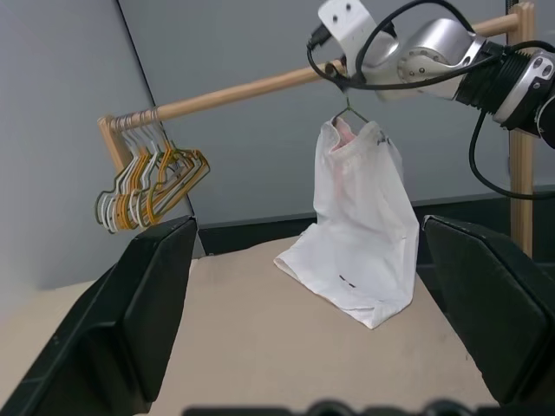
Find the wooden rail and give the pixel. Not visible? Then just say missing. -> (252, 87)
